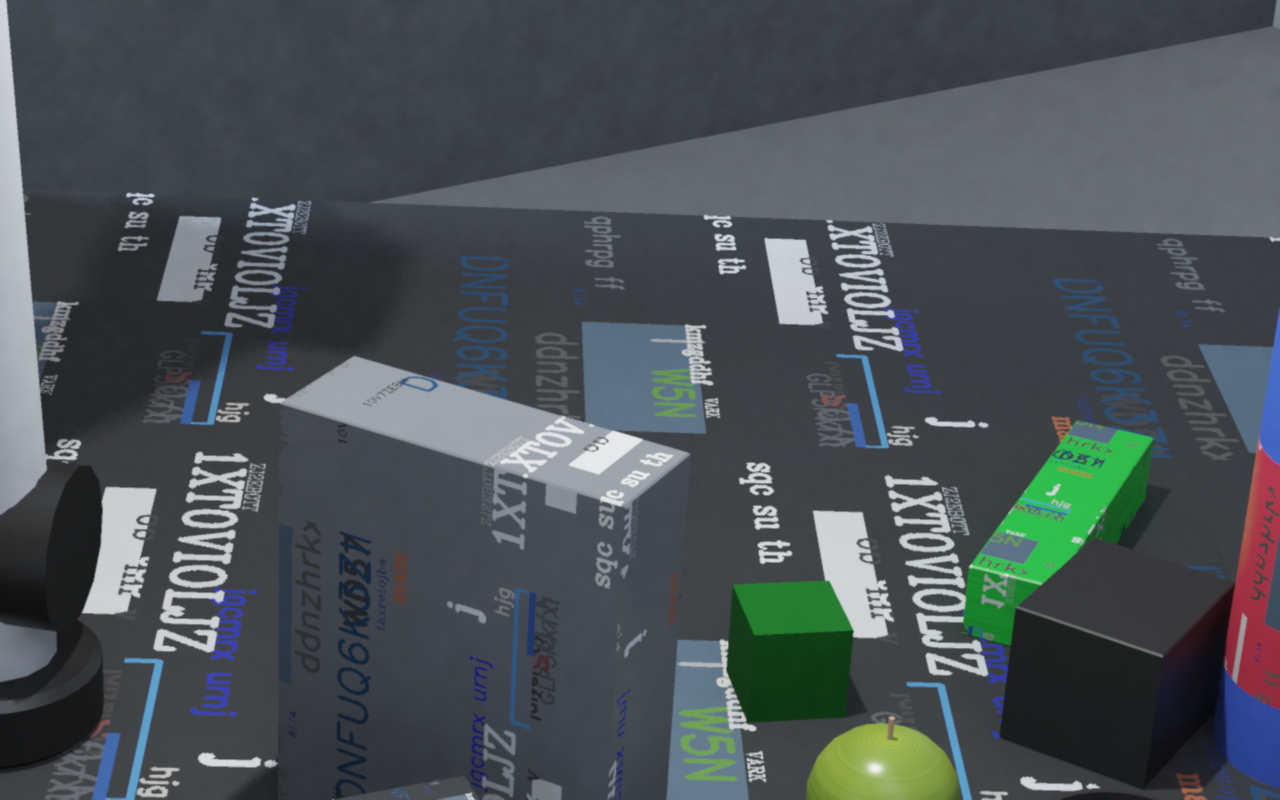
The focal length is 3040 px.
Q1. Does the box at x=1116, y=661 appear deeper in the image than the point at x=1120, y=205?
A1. no

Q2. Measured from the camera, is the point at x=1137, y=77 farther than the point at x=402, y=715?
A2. yes

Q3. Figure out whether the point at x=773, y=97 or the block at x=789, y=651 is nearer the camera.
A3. the block at x=789, y=651

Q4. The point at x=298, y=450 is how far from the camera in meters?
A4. 1.25 m

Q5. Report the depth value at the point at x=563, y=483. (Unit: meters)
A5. 1.20 m

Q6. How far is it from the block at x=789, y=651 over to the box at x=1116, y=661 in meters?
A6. 0.15 m

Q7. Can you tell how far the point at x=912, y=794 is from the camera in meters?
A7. 1.28 m

